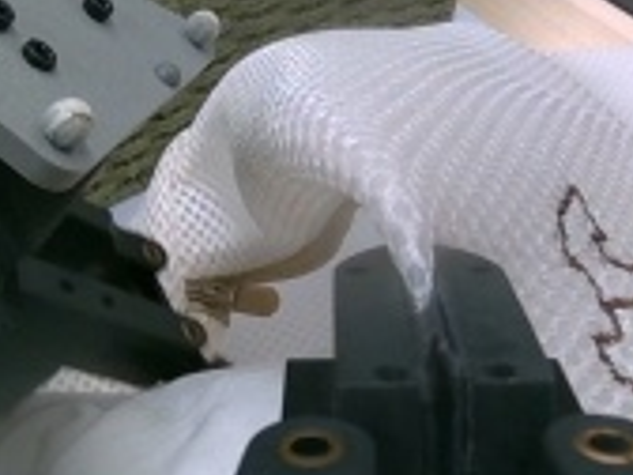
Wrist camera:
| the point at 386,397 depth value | 4in |
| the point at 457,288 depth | 5in |
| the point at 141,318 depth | 7in |
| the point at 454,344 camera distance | 4in |
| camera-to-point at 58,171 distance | 3in |
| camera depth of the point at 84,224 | 7in |
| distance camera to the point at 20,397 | 7in |
